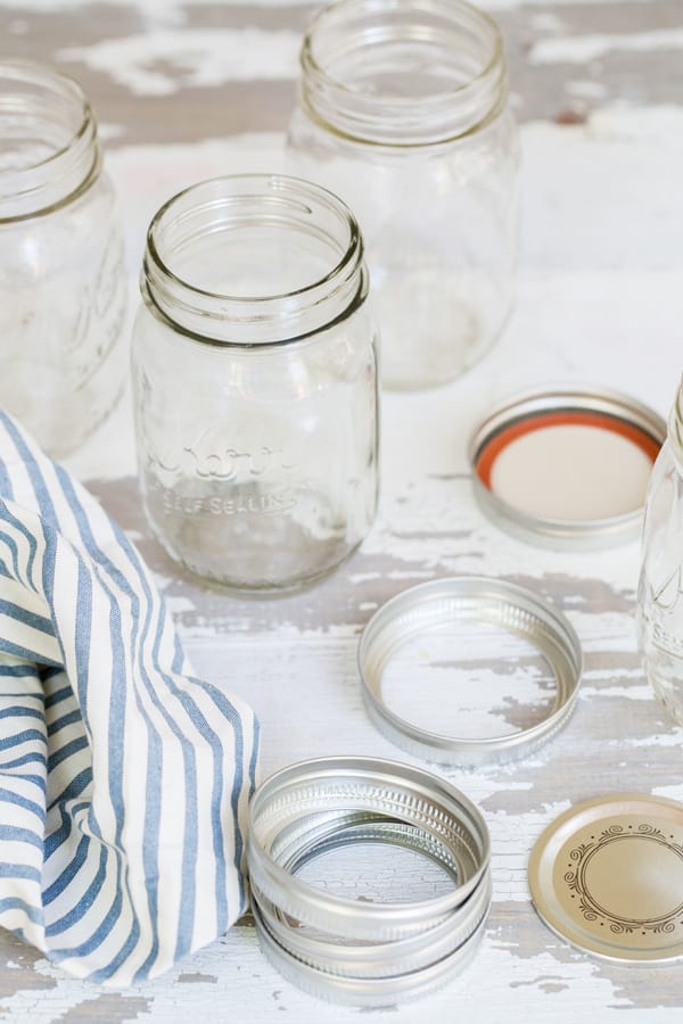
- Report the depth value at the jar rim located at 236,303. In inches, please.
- 26.0 in
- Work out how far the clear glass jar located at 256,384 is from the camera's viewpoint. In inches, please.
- 27.3 in
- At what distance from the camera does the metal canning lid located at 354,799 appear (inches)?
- 26.0 in
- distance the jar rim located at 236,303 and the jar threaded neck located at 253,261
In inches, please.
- 3.7 in
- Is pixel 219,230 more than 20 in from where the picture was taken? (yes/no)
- yes
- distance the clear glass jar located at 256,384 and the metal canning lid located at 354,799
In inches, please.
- 5.3 in
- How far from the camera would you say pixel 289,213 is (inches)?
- 28.1 in
